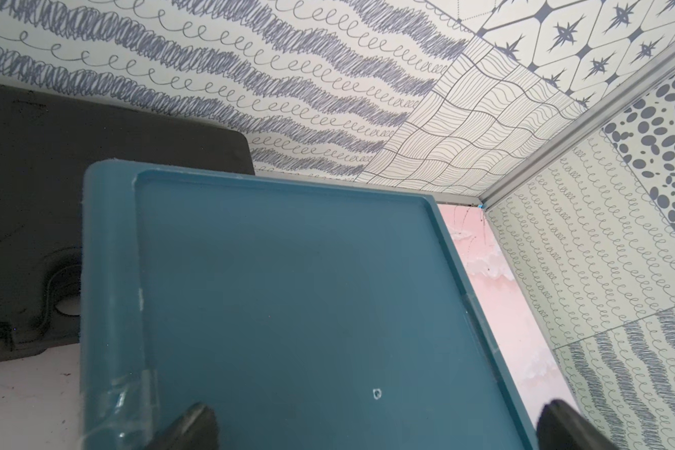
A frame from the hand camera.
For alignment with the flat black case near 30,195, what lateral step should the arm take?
Estimate: 0.25 metres to the left.
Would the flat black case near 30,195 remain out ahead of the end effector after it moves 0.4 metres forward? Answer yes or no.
no
